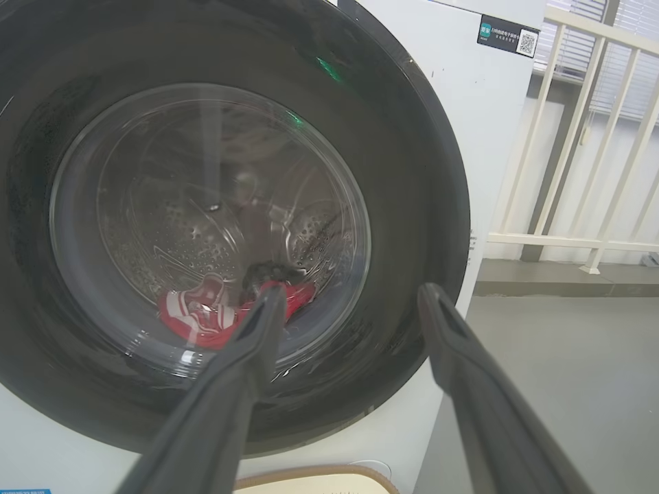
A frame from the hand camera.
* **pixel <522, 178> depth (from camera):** 1.409 m
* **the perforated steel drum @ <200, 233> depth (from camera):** 0.417 m
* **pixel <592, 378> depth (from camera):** 0.924 m
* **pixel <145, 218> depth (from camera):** 0.392 m
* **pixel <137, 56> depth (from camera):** 0.262 m
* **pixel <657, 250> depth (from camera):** 1.599 m
